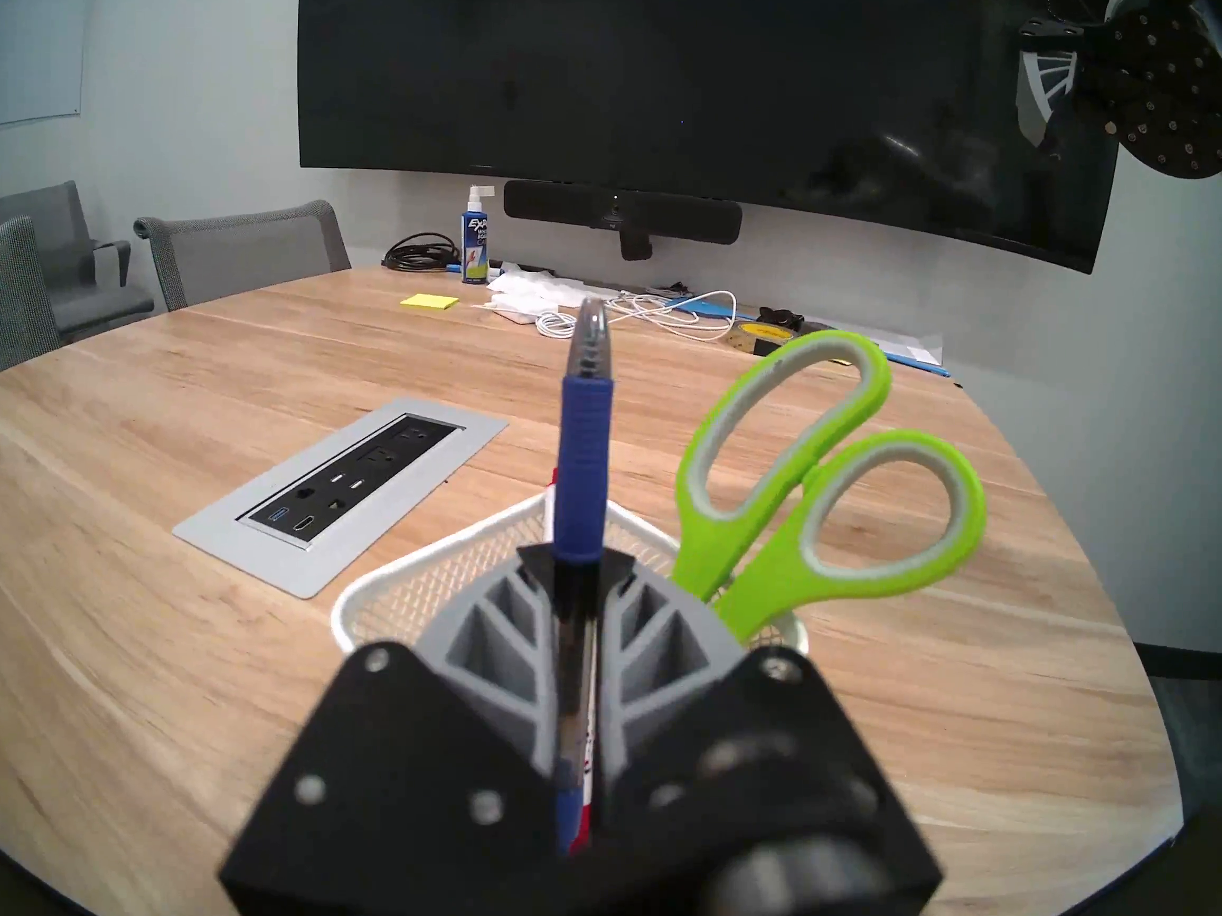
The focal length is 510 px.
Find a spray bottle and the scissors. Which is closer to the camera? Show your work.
Spray bottle: pixel (472, 223), depth ≈ 98.6 cm
Scissors: pixel (787, 575), depth ≈ 12.9 cm
Comparison: 12.9 < 98.6
Closer to the camera: scissors
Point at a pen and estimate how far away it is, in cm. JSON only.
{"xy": [585, 401], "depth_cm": 10.2}
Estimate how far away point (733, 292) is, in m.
1.08
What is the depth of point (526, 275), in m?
1.10
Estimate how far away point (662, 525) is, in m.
0.35
